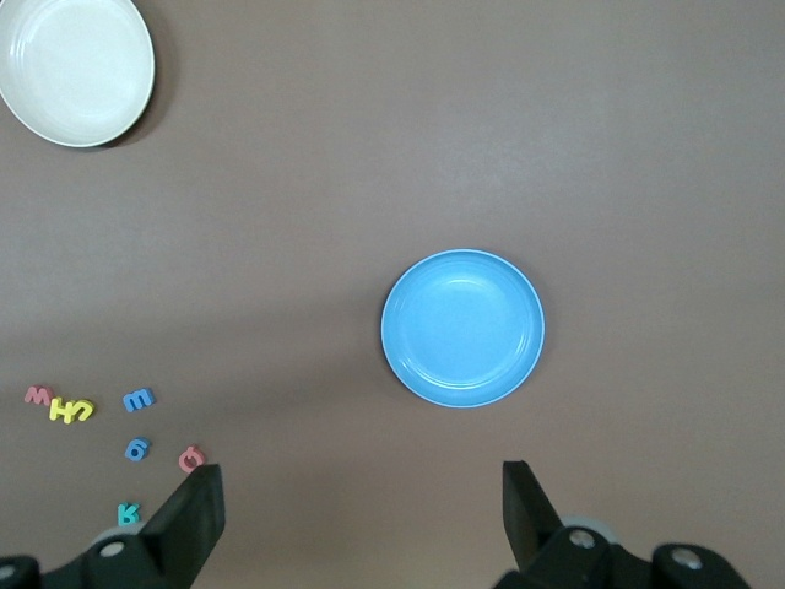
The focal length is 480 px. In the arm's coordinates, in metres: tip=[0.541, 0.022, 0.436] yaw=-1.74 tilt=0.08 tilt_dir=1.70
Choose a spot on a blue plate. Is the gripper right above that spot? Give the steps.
Blue plate: at (461, 318)
Where the gripper would land: (411, 295)
Offset right in the picture: about 0.063 m
Offset up in the picture: about -0.030 m
Picture right, in the arm's axes = (cos(yaw), sin(yaw)) = (cos(-1.74), sin(-1.74)) = (-0.168, -0.986)
Picture up, in the arm's axes = (-sin(yaw), cos(yaw)) = (0.986, -0.168)
Move = offset right * picture right + offset up * picture up = 0.063 * (-0.168, -0.986) + (-0.030) * (0.986, -0.168) = (-0.040, -0.057) m
Goal = tip + move = (0.541, 0.022) + (-0.040, -0.057) = (0.501, -0.035) m
Distance to move = sqrt((-0.040)^2 + (-0.057)^2) = 0.070 m
Lined up (within 0.02 m)? 0.070 >= 0.02, so no
